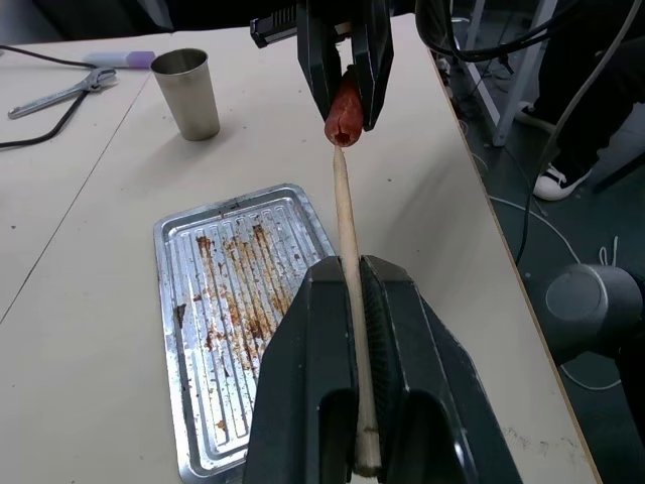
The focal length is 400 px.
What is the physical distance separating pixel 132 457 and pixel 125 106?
17.78 inches

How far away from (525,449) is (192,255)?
0.885 ft

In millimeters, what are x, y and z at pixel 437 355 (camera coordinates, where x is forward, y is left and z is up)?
(64, -19, -18)

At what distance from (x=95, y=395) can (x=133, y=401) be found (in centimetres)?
2.8

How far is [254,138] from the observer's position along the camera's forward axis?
454 mm

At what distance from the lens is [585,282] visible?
410 millimetres

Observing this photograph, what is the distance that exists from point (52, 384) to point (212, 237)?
154 millimetres

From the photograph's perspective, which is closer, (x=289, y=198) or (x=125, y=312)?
(x=125, y=312)

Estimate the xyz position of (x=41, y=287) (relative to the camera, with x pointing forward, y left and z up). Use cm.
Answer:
(32.6, 22.6, -3.6)

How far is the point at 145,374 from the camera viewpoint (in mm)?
266

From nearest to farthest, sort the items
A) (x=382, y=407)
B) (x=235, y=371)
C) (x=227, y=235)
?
1. (x=382, y=407)
2. (x=235, y=371)
3. (x=227, y=235)

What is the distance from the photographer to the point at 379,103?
0.568 feet

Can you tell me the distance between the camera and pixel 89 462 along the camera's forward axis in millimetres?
233

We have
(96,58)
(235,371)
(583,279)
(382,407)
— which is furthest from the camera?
(96,58)

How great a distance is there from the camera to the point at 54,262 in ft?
1.130

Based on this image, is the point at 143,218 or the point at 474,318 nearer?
the point at 474,318

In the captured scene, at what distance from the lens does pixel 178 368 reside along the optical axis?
0.262 m

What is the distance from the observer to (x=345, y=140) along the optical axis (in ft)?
0.516

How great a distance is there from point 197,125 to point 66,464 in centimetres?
33.2

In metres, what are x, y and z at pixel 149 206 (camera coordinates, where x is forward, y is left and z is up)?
(0.386, 0.163, 0.037)

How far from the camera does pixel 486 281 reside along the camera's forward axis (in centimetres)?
30.2

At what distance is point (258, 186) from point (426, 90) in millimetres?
256

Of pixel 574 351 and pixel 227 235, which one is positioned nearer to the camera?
pixel 227 235
